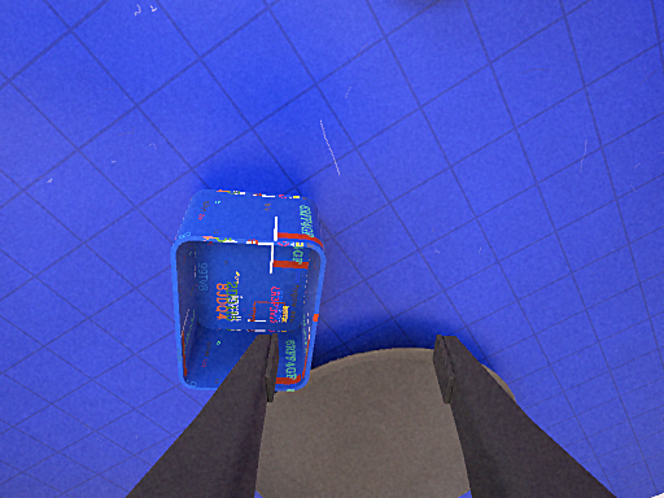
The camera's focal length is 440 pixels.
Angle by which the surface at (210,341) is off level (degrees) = 90
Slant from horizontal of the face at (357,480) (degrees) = 0
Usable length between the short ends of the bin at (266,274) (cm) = 10.1
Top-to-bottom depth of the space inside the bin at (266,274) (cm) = 5.1
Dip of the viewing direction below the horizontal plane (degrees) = 58
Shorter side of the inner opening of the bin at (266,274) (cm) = 7.0
